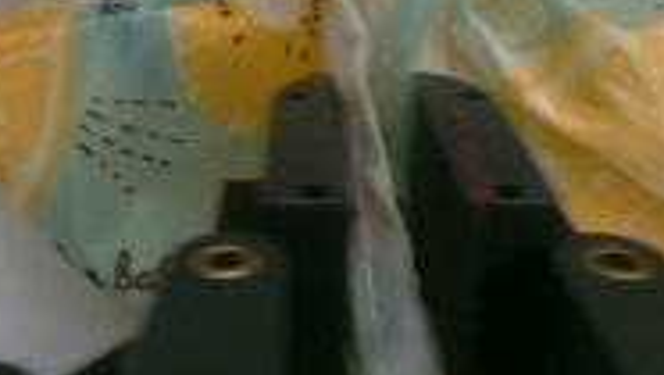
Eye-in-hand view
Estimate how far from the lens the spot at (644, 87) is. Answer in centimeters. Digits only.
11
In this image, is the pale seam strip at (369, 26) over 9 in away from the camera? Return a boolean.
False
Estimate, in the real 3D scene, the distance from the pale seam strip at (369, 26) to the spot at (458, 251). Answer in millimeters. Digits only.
33
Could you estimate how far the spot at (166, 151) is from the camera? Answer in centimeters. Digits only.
10
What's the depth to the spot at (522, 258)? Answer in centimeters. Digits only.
8
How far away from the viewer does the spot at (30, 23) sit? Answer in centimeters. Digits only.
10
